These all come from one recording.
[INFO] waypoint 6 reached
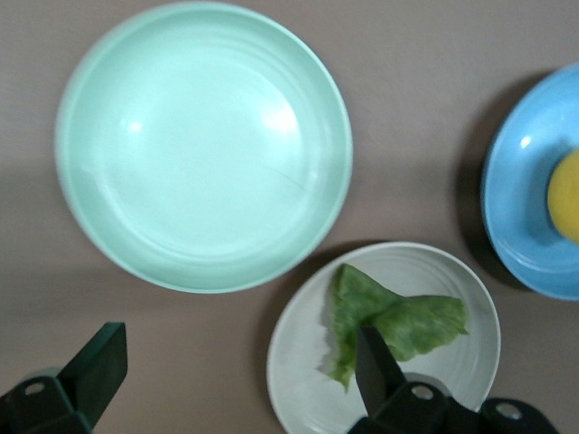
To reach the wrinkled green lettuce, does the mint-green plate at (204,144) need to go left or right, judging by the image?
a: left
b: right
b: right
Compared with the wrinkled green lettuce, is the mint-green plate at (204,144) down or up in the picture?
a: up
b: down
a: up
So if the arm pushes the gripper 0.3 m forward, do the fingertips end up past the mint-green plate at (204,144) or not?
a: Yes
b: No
a: Yes
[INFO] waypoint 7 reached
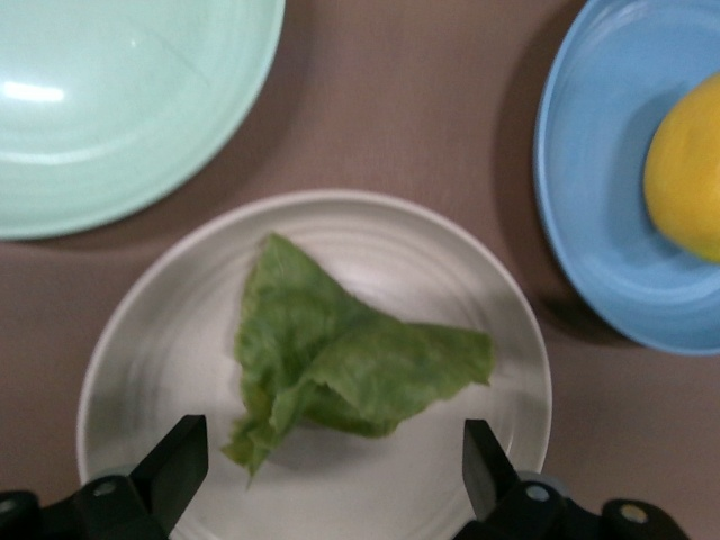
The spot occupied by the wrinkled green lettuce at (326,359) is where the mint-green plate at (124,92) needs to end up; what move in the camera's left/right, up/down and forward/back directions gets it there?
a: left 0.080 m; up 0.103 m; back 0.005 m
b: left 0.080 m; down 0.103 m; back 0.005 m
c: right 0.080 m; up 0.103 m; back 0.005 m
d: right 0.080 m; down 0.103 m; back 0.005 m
d: right 0.080 m; down 0.103 m; back 0.005 m
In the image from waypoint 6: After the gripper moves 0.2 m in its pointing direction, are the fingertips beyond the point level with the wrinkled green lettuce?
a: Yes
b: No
a: Yes
